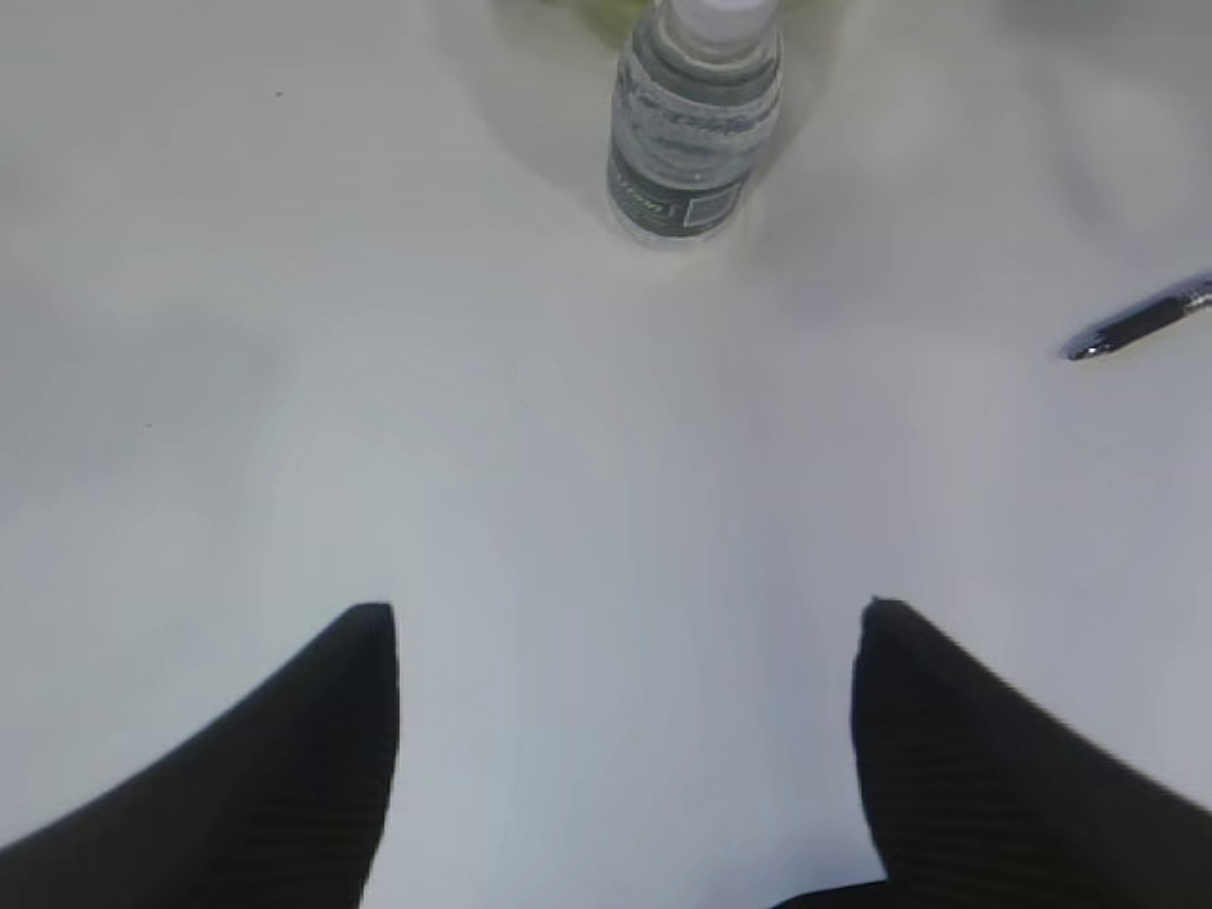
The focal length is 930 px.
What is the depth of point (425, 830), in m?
0.39
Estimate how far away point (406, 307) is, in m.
0.42
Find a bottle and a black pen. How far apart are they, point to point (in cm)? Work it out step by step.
Bottle: pixel (701, 65), depth ≈ 28.8 cm
Black pen: pixel (1133, 322), depth ≈ 42.4 cm
Difference in the image plane ≈ 21.8 cm
Depth difference = 42.4 − 28.8 = 13.6 cm
Straight-line distance = √(difference in the image plane² + depth difference²) = √(21.8² + 13.6²) = 25.7 cm
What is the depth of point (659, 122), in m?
0.32
